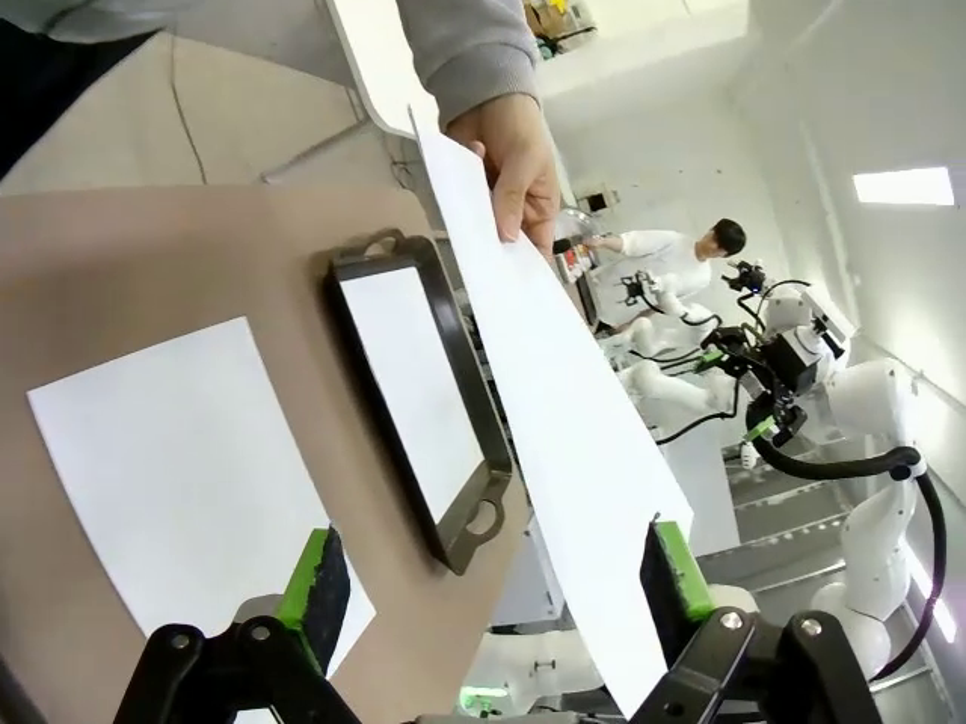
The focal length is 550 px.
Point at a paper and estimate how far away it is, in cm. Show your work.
Position in the image: (390, 309)
Opposite edges: (378, 274), (456, 495)
Size in the image = √((456 − 378)² + (495 − 274)²) = 234 px
True size ≈ 29.5 cm
Distance = focal length × true size / size in the image = 550 × 29.5 / 234 = 69.3 cm
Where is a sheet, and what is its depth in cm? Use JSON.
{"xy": [175, 456], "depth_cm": 32.3}
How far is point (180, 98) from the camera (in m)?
1.54
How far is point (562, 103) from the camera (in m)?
4.22
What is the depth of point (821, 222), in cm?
366.6
